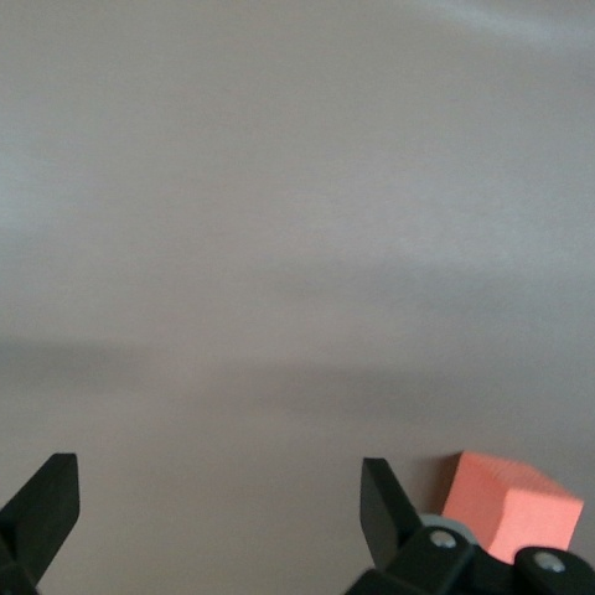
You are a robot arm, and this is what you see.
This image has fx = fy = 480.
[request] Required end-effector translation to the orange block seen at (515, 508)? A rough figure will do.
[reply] 190 millimetres right, 91 millimetres down, 152 millimetres forward
